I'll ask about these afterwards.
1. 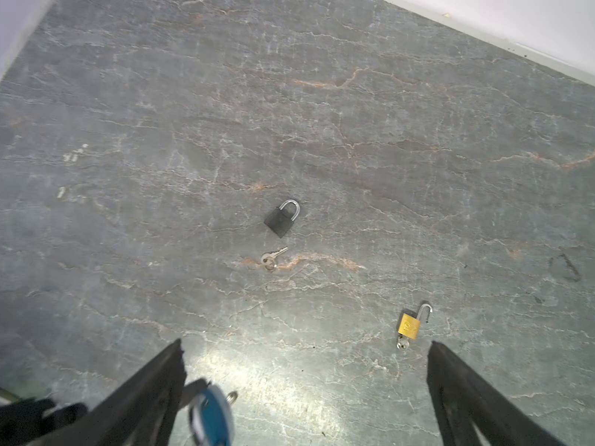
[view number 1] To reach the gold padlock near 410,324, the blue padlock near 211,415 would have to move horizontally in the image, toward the right.
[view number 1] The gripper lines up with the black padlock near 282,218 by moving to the left.
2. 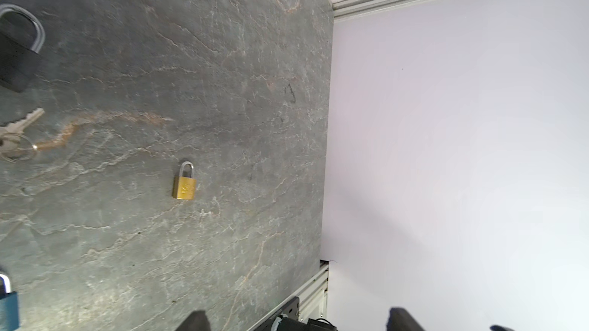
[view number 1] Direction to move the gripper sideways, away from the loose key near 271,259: right.
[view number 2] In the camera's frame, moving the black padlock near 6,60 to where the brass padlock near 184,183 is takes 6.0 centimeters right, 7.6 centimeters down and 13.1 centimeters forward.
